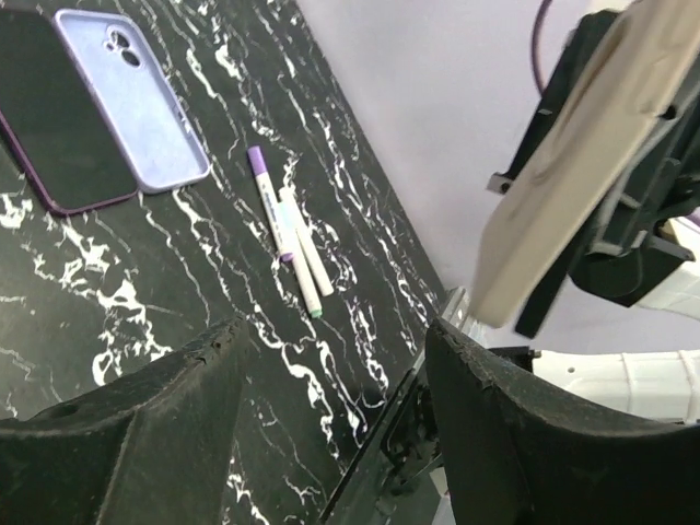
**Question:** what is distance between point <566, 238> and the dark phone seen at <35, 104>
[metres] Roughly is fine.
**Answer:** Looks like 0.34 metres.

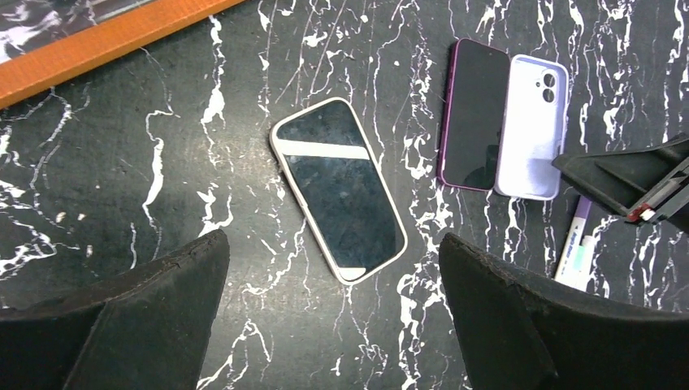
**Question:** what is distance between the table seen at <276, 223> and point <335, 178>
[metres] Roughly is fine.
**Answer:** Looks like 0.06 metres.

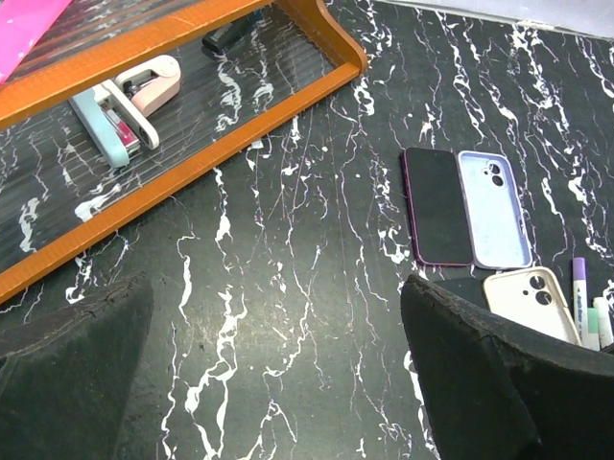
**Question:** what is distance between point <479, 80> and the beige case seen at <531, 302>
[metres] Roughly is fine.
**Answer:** Looks like 0.32 metres.

